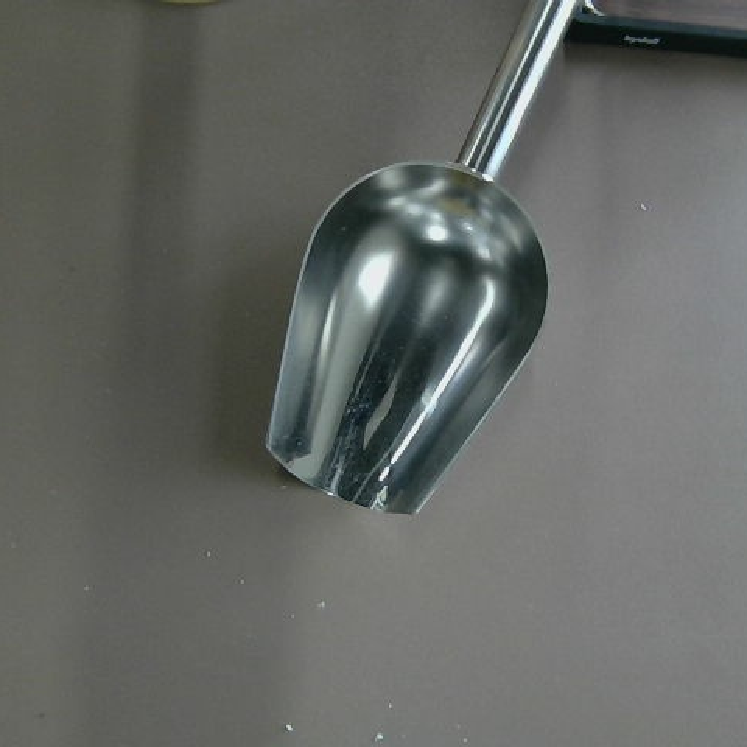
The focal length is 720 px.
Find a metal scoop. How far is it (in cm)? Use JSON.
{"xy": [405, 357], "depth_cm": 29.4}
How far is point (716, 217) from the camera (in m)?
0.328
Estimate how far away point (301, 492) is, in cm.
31.7
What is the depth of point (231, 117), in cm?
31.8
